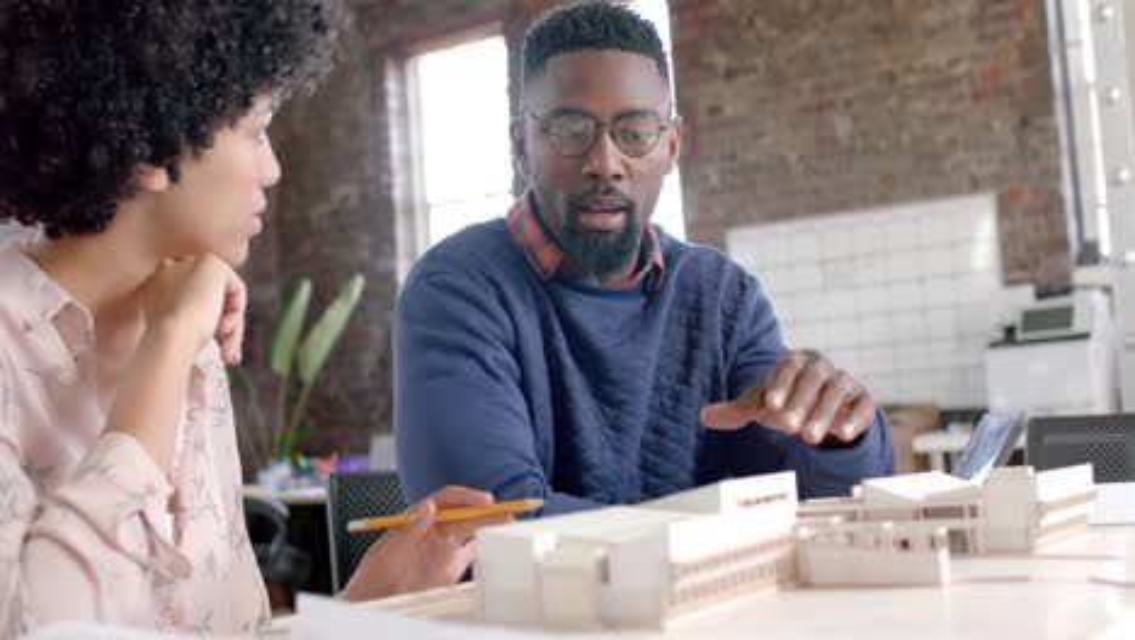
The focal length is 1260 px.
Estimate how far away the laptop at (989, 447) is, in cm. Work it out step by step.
Endpoints: (1011, 411), (971, 481)
Actual span ≈ 10.5 cm
Span in pixels = √((1011 − 971)² + (481 − 411)²) = 81 px
Depth = focal length × actual span / span in pixels = 1260 × 10.5 / 81 = 163.3 cm
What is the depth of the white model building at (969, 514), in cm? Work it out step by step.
Endpoints: (798, 517), (1095, 503)
Actual span ≈ 22.7 cm
Span in pixels = √((1095 − 798)² + (517 − 503)²) = 297 px
Depth = focal length × actual span / span in pixels = 1260 × 22.7 / 297 = 96.3 cm
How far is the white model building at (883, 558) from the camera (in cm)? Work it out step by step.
Endpoints: (795, 555), (950, 553)
Actual span ≈ 10.5 cm
Span in pixels = √((950 − 795)² + (555 − 553)²) = 155 px
Depth = focal length × actual span / span in pixels = 1260 × 10.5 / 155 = 85.4 cm
